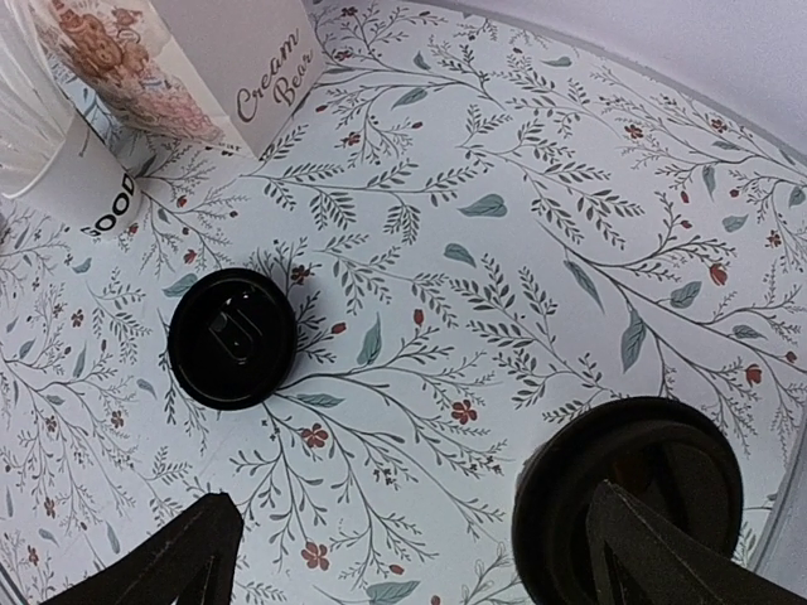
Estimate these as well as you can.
Q: Would you say the lid at pixel column 233, row 327 is less than 27 centimeters from the gripper's fingertips? True or false?
A: true
